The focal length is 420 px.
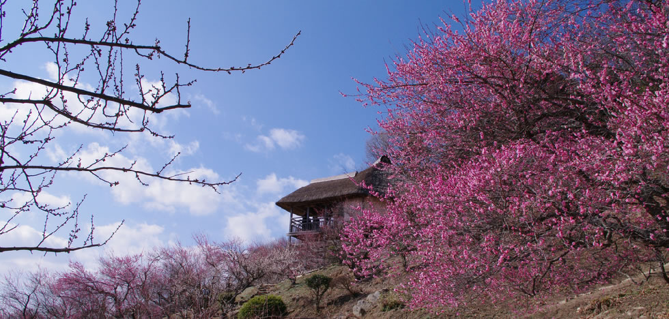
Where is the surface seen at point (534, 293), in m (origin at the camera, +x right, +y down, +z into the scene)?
(3.04, 2.03, 6.36)

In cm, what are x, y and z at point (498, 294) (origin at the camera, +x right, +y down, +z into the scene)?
(301, 247, 769)

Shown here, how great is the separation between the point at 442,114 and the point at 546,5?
2408 millimetres

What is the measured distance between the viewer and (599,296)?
7.44 m

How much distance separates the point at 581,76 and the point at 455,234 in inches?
110

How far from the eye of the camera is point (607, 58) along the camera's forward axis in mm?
6293

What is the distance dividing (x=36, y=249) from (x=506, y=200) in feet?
16.6

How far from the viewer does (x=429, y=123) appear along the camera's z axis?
8.04 meters

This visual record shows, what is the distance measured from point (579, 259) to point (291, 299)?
378 inches

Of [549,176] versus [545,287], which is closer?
[549,176]

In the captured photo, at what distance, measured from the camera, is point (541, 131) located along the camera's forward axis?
682cm

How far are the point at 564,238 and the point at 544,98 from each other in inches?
82.6

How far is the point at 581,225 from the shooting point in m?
5.25

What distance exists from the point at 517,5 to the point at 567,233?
13.6 feet

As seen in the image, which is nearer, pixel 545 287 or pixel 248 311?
pixel 545 287

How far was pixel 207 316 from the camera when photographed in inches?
252

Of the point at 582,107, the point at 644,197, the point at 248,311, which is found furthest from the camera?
the point at 248,311

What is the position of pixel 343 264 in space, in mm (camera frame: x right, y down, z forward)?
(329, 4070, 16203)

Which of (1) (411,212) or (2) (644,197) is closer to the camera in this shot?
(2) (644,197)

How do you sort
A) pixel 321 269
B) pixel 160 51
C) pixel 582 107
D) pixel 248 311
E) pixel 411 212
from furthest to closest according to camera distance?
pixel 321 269 → pixel 248 311 → pixel 411 212 → pixel 582 107 → pixel 160 51

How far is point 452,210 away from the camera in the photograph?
6.24 meters

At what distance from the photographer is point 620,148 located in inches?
202

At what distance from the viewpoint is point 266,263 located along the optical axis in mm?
15625
